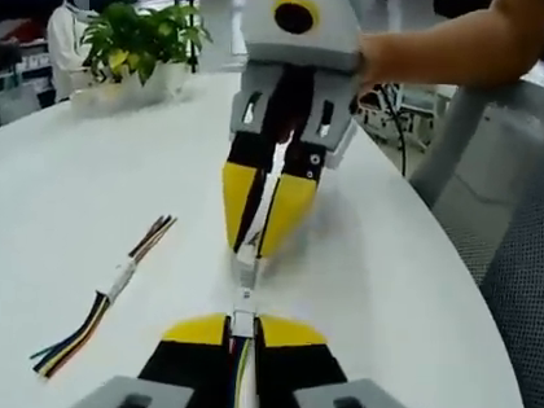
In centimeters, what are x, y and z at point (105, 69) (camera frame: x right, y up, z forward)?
(-45.5, 37.0, 58.6)

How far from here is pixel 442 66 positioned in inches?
8.97

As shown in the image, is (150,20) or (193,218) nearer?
(193,218)

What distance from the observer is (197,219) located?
0.224 meters

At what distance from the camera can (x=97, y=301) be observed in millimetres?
131

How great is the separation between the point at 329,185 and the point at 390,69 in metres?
0.140

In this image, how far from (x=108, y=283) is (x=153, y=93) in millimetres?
653

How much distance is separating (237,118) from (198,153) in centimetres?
20.3

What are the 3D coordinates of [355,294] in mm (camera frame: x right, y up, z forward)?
(53, -57, 161)

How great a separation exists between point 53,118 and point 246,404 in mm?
919

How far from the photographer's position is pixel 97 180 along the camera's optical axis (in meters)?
0.274

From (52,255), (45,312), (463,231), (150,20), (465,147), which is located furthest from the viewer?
(150,20)

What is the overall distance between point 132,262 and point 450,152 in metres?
0.343

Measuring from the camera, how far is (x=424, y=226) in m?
0.229

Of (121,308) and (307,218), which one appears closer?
(121,308)

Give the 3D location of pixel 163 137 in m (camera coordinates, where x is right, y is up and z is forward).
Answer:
(-0.176, 0.107, 0.413)

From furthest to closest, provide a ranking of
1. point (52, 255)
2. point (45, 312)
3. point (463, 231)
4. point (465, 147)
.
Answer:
point (465, 147)
point (463, 231)
point (52, 255)
point (45, 312)

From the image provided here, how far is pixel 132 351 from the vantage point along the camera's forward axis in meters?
0.114

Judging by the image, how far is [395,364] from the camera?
116 millimetres

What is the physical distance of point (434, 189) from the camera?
0.963ft

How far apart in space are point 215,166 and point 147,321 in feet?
0.717

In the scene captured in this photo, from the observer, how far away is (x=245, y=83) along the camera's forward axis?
173mm

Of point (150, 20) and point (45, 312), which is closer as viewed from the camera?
point (45, 312)
